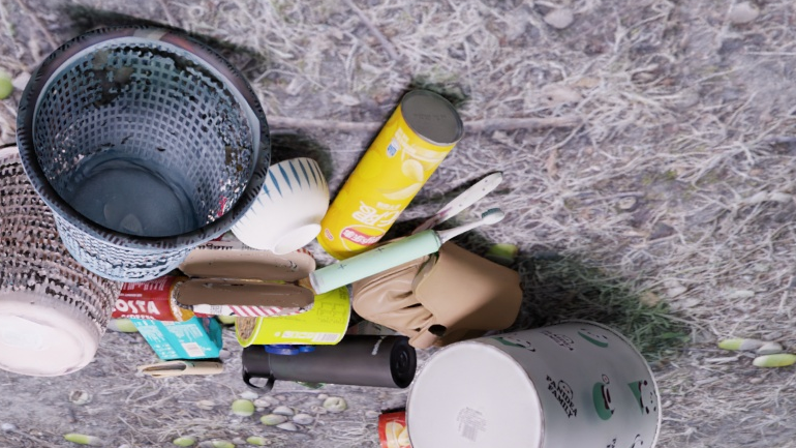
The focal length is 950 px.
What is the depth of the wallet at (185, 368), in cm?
136.1
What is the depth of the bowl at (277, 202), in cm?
101.4
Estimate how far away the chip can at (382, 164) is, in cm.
99.6
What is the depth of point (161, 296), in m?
1.16
